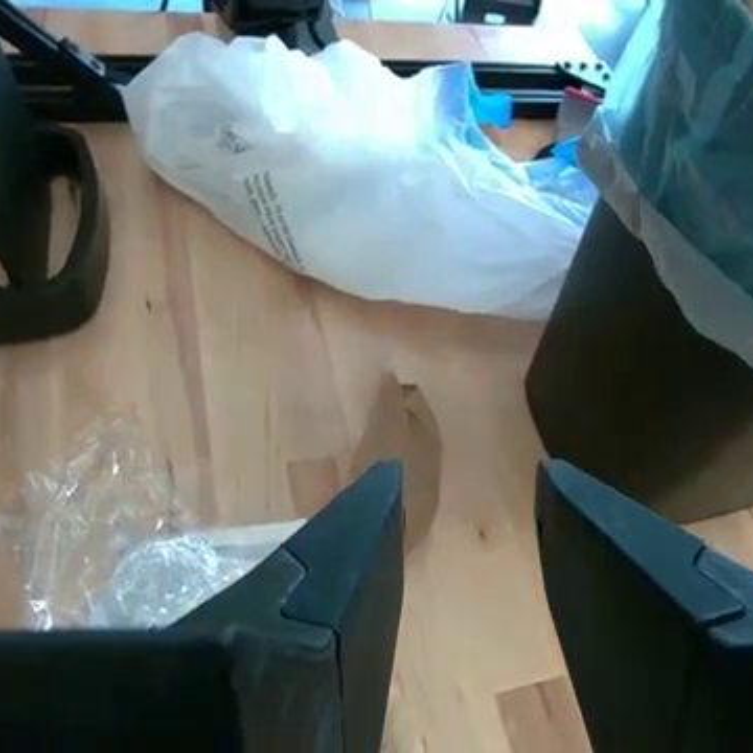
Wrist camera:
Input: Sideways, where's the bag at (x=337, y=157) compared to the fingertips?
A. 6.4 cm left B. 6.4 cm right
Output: A. 6.4 cm left
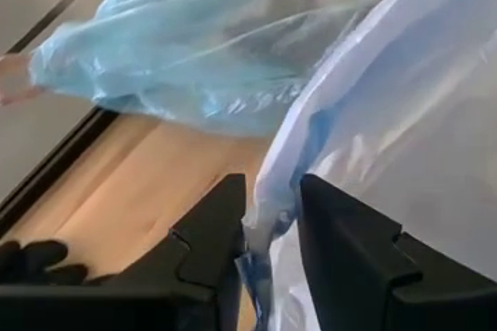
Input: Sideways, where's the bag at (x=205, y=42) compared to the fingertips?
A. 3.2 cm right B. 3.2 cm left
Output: B. 3.2 cm left
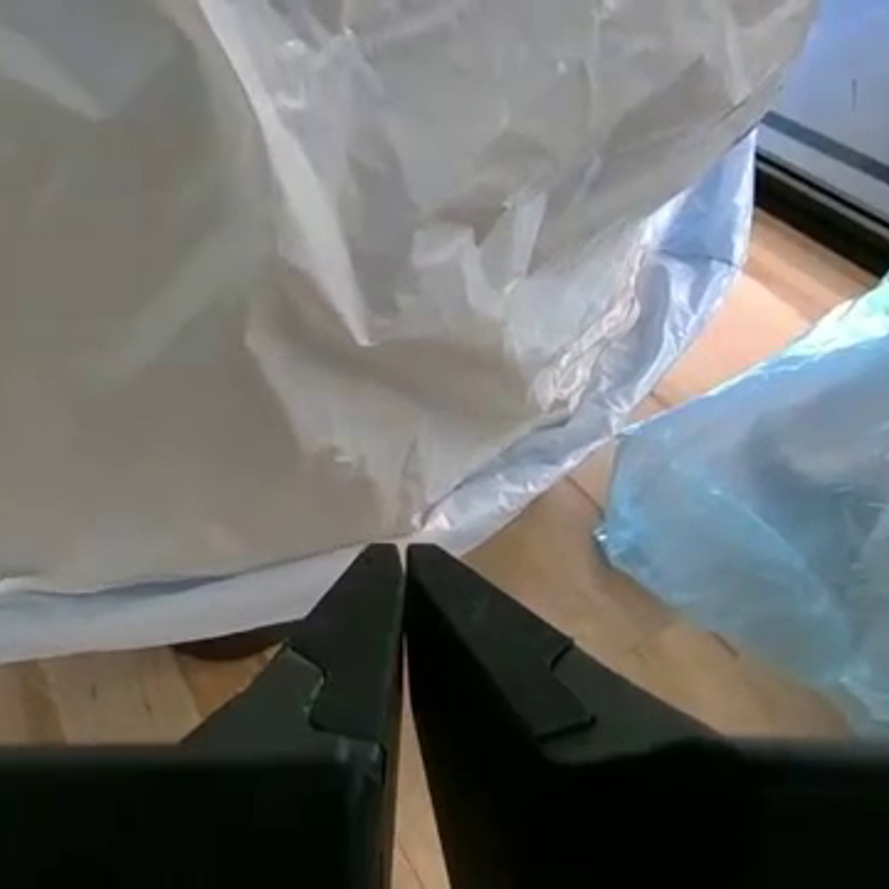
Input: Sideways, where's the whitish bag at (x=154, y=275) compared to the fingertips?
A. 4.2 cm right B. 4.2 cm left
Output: B. 4.2 cm left
